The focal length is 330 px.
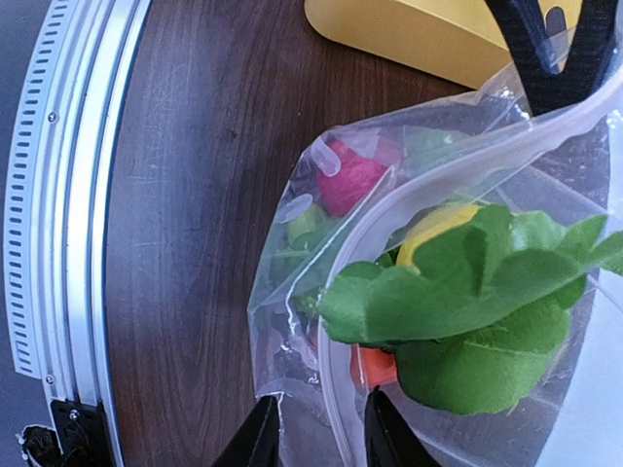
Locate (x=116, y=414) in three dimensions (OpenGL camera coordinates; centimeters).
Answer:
(-21.8, -20.0, -27.6)

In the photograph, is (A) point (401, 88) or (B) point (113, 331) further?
(A) point (401, 88)

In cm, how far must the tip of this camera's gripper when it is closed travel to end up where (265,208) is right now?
22.0

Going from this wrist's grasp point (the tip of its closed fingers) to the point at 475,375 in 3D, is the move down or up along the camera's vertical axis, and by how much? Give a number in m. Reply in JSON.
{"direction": "up", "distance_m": 0.018}

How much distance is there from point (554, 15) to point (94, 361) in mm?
655

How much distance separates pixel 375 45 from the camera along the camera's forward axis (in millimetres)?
273

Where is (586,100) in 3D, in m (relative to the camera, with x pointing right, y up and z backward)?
(0.071, 0.034, -0.061)

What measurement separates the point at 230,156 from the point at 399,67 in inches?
7.72

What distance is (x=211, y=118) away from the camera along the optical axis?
276mm

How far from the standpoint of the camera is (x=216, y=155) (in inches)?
11.03

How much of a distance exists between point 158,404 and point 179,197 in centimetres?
21.5

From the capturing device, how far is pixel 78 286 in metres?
0.259

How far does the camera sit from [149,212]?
0.271m

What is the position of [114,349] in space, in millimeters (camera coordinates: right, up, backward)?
(-201, -118, -272)

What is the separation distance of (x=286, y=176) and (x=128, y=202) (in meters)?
0.149

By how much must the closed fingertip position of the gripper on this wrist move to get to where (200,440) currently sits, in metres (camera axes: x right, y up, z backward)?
(-0.130, -0.176, -0.207)

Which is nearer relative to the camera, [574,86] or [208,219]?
[574,86]

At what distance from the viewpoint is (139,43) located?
0.826 feet

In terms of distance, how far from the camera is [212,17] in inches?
10.43

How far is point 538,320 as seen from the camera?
6.5 cm

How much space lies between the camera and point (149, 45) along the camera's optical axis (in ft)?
0.834

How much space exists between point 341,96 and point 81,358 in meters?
0.374

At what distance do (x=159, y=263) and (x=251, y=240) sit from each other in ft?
0.291

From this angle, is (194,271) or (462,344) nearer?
(462,344)

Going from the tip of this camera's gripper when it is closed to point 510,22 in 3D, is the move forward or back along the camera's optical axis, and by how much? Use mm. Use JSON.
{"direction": "back", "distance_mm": 22}
